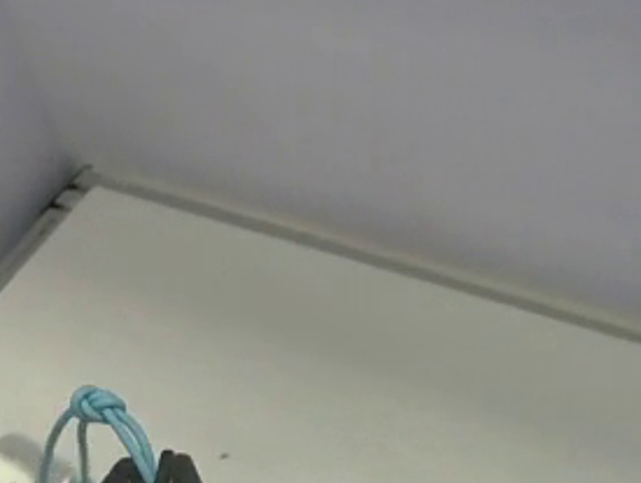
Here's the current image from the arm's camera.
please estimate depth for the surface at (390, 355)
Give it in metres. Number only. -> 0.713
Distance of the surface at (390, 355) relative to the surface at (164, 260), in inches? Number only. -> 9.1
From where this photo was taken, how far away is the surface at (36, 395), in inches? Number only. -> 28.6
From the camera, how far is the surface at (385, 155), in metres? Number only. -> 0.711
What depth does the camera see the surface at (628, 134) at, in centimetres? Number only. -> 60.0
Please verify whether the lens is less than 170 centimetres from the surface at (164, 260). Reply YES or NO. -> YES
